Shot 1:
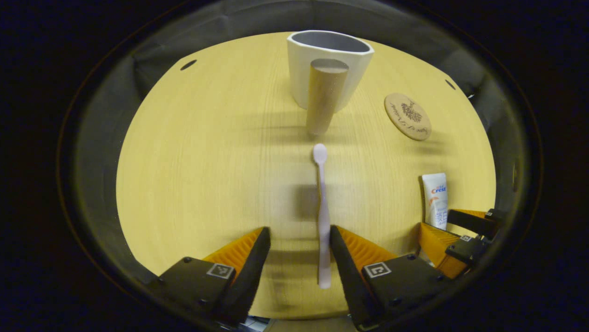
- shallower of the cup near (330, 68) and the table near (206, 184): cup
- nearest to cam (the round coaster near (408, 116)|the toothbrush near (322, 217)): toothbrush
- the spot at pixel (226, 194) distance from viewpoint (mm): 152
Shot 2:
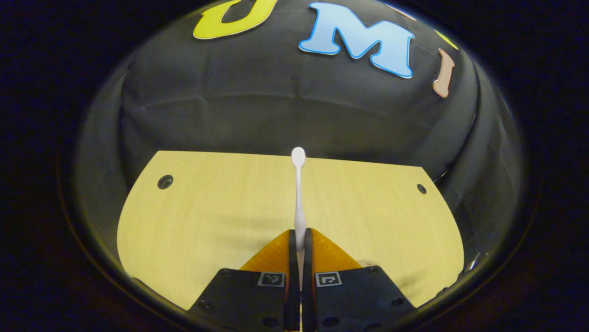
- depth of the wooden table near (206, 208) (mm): 278
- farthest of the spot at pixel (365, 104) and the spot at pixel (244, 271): spot at pixel (365, 104)
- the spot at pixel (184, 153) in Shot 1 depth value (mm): 168
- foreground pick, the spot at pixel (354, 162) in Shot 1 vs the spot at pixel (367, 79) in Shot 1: spot at pixel (354, 162) in Shot 1
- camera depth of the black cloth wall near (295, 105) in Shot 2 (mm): 414
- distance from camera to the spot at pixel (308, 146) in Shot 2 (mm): 515
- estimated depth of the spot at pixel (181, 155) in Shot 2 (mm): 392
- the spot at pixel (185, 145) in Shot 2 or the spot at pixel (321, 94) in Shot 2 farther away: spot at pixel (185, 145) in Shot 2
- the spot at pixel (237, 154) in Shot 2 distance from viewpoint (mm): 434
